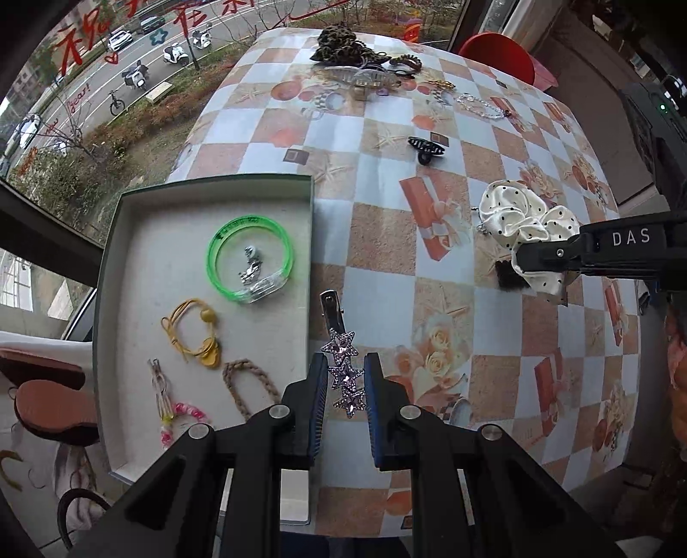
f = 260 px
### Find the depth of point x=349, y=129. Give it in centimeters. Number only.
27.1

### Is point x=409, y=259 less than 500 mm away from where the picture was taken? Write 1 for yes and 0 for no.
1

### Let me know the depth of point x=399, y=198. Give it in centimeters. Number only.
25.4

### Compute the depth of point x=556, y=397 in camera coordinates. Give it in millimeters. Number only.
221

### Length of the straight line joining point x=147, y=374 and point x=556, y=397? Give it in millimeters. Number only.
438

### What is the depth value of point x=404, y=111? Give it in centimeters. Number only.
28.7

